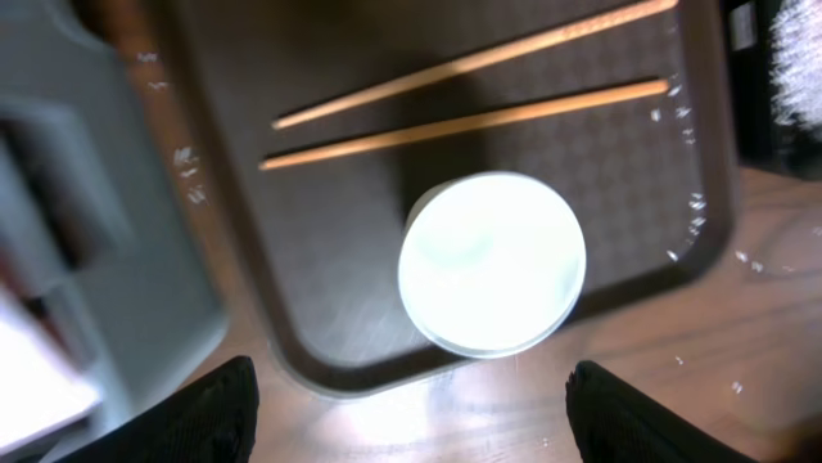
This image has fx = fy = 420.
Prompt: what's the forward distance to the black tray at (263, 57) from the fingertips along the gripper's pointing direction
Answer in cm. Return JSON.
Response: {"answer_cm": 16.8}

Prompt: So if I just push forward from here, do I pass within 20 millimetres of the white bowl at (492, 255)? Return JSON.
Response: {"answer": false}

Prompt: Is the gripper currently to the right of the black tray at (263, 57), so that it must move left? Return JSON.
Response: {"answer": true}

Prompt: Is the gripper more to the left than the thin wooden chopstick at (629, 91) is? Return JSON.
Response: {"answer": true}

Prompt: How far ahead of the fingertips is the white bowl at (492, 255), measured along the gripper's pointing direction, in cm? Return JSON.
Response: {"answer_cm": 7.7}

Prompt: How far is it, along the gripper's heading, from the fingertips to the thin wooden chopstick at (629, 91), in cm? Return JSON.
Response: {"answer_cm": 18.9}

